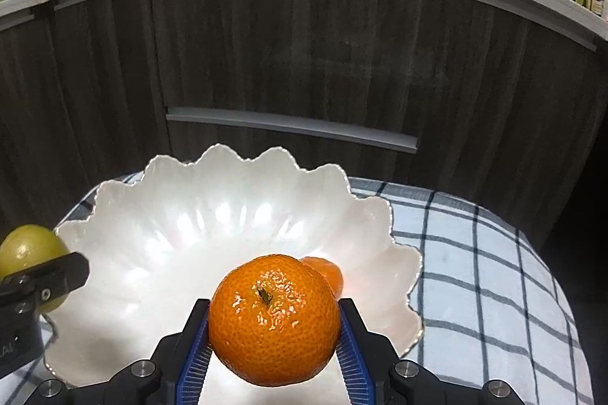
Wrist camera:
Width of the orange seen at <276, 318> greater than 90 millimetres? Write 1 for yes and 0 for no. 0
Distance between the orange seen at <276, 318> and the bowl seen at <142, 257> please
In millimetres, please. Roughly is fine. 234
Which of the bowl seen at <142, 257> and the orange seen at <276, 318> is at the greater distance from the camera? bowl
